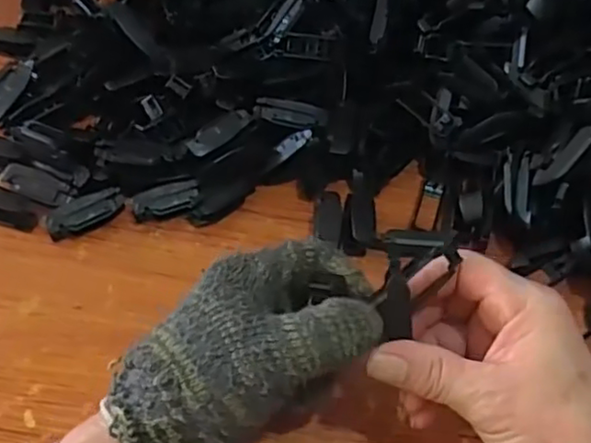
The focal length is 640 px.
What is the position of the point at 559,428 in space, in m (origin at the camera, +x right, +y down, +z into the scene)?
(0.108, 0.085, 0.260)

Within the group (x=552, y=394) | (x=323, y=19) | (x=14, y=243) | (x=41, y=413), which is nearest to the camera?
(x=552, y=394)

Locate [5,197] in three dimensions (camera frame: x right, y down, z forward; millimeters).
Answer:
(-183, -15, 413)

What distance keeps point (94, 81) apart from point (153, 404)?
0.869 feet

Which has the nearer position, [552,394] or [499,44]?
[552,394]

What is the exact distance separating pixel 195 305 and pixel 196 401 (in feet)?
0.149

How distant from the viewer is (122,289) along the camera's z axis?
39.2cm

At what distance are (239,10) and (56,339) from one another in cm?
27.9

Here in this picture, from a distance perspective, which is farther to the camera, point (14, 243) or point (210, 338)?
point (14, 243)

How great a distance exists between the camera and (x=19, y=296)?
38.7cm

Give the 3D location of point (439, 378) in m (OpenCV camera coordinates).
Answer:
(0.064, 0.070, 0.284)

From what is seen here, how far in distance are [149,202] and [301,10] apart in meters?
0.186

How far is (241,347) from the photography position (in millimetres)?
275

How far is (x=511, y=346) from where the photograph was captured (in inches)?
11.09

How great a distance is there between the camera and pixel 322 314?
0.916ft

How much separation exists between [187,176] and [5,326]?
140 mm

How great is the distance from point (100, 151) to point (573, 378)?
29.9cm

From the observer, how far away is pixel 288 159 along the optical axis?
426 mm

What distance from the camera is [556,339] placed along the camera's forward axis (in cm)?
27.6

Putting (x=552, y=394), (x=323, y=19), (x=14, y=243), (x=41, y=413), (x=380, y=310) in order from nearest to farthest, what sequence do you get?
(x=552, y=394) < (x=380, y=310) < (x=41, y=413) < (x=14, y=243) < (x=323, y=19)

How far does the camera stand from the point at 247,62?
0.465 metres

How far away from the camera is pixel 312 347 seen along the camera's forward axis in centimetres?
27.2
